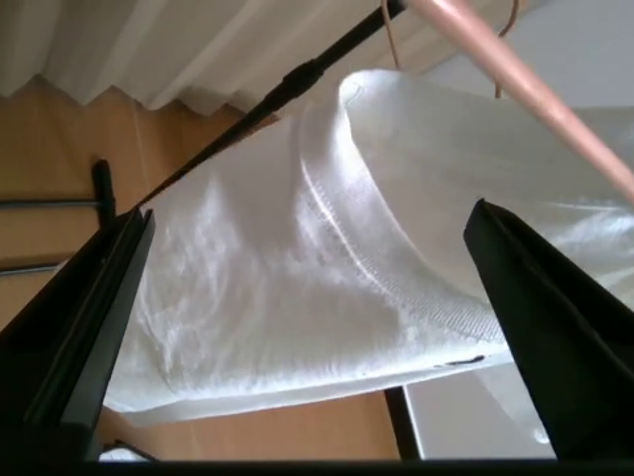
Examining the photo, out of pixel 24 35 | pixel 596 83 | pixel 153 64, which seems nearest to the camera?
pixel 24 35

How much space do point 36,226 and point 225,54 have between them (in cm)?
65.7

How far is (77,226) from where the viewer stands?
106.9 centimetres

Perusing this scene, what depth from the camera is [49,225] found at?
102.3 centimetres

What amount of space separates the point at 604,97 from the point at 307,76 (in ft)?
4.018

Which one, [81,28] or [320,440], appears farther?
[320,440]

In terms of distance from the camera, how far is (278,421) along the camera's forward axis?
1329 millimetres

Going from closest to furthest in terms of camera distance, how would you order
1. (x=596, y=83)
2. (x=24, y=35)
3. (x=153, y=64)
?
1. (x=24, y=35)
2. (x=153, y=64)
3. (x=596, y=83)

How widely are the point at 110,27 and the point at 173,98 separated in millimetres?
406

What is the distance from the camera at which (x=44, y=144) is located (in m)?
1.061

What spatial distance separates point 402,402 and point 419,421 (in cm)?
8.5

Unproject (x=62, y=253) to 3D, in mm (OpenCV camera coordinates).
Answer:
(-646, 38, 1028)

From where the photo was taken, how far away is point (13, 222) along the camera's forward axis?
0.968 meters

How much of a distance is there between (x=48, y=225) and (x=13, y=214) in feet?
0.259

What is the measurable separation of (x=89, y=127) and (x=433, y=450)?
1567 mm

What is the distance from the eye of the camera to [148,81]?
3.835 ft

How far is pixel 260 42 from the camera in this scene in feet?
3.619

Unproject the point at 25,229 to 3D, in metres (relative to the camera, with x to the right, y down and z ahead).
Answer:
(-0.714, -0.021, 0.983)

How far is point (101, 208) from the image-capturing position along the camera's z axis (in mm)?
1113

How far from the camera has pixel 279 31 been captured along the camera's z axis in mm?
1074

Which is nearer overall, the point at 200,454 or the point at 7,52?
the point at 7,52

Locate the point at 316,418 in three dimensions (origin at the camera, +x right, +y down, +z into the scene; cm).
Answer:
(-0.6, 60.3, 143.3)

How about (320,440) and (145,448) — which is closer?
(145,448)
